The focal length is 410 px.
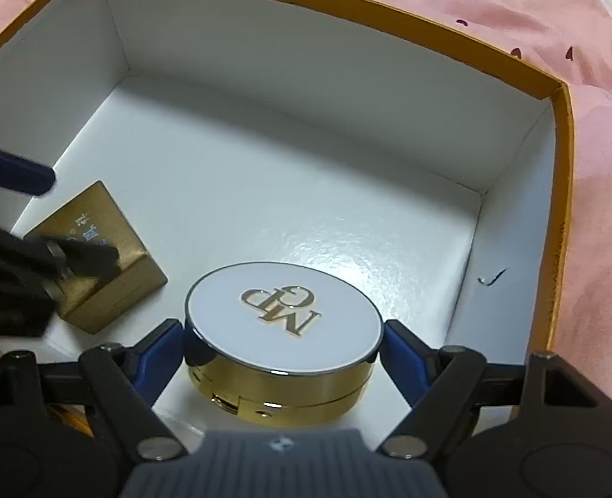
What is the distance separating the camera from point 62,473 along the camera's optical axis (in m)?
0.047

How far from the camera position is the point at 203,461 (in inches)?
2.13

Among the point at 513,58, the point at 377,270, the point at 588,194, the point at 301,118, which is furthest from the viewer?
the point at 301,118

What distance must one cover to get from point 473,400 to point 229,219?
20.4 cm

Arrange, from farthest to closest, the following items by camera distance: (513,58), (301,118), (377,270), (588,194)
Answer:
(301,118) > (377,270) > (588,194) > (513,58)

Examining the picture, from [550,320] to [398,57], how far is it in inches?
5.89

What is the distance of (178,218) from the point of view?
0.848 ft

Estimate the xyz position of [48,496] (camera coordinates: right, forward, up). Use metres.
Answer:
(-0.034, 0.042, -0.035)

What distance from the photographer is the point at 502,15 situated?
1.068 feet

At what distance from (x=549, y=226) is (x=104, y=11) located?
29.9 cm

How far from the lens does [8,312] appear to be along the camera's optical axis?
10.8 cm

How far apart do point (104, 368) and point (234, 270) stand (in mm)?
74

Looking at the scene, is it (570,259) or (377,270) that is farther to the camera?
(377,270)

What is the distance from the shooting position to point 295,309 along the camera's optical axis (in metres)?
0.135

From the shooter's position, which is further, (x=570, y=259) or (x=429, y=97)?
(x=429, y=97)

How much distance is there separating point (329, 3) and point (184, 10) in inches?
3.76

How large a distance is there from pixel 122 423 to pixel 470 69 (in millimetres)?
207

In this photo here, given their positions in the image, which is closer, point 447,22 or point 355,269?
point 355,269

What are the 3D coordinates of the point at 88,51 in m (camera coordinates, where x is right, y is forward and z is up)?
(-0.154, 0.246, 0.140)

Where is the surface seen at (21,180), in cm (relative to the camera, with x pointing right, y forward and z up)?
(-14.2, 17.4, 3.3)

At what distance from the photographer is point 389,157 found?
27.7 cm

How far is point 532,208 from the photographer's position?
0.173 m

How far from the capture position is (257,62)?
0.804 feet
